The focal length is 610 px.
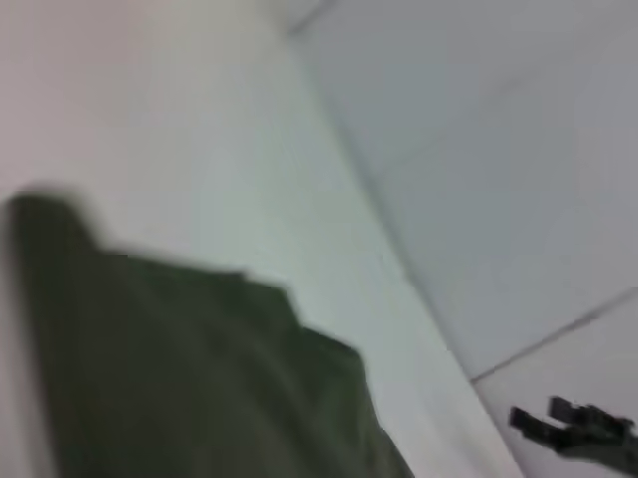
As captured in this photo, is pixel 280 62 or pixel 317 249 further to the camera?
pixel 280 62

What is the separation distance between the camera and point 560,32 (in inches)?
36.16

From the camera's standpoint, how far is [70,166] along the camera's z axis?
0.366 metres

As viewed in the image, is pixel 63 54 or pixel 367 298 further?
pixel 367 298

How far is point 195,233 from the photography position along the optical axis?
17.70 inches

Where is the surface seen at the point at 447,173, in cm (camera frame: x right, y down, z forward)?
(21.4, -11.0, 96.6)

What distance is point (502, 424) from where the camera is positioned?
0.840 meters

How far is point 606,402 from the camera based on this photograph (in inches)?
30.76

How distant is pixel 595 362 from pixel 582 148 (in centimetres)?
29.8

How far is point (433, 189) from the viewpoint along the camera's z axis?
0.973m

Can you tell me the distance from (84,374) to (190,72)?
1.360 ft

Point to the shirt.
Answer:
(199,368)

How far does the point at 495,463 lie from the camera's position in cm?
74.6

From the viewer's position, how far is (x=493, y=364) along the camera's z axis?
0.866 meters

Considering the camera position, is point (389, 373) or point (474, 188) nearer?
point (389, 373)

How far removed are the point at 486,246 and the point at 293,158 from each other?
0.336 m

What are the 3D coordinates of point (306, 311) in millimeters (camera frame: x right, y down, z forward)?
(-5, 61, 537)

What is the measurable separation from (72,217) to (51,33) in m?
0.167
